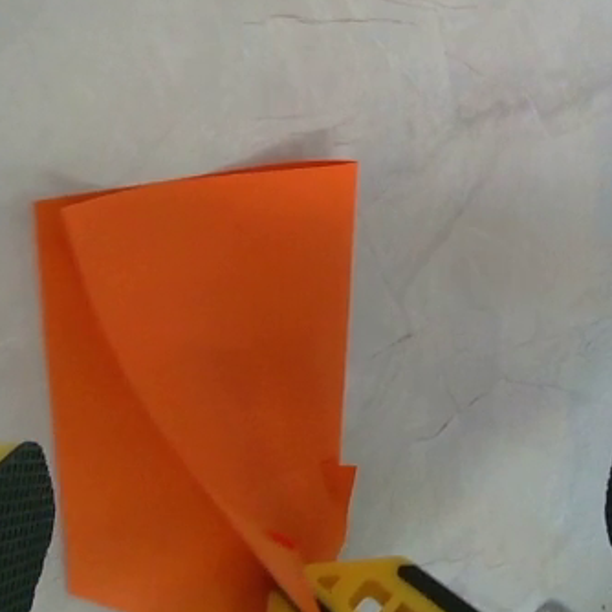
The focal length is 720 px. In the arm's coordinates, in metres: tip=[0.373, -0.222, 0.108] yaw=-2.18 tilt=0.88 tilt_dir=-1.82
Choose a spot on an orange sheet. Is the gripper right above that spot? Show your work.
Orange sheet: pixel (195, 294)
Going straight down, the gripper lands at: (7, 324)
Error right in the picture ≈ 0.048 m
Error up in the picture ≈ -0.003 m
Picture right, in the arm's axes = (cos(yaw), sin(yaw)) = (cos(-2.18), sin(-2.18)) = (-0.572, -0.820)
Picture up, in the arm's axes = (-sin(yaw), cos(yaw)) = (0.820, -0.572)
Move = error right × picture right + error up × picture up = 0.048 × (-0.572, -0.820) + (-0.003) × (0.820, -0.572) = (-0.030, -0.038) m
New position = tip + move = (0.373, -0.222) + (-0.030, -0.038) = (0.343, -0.260) m
Length of the move = √((-0.030)² + (-0.038)²) = 0.048 m
Lined up (within 0.02 m)? 0.048 ≥ 0.02, so no
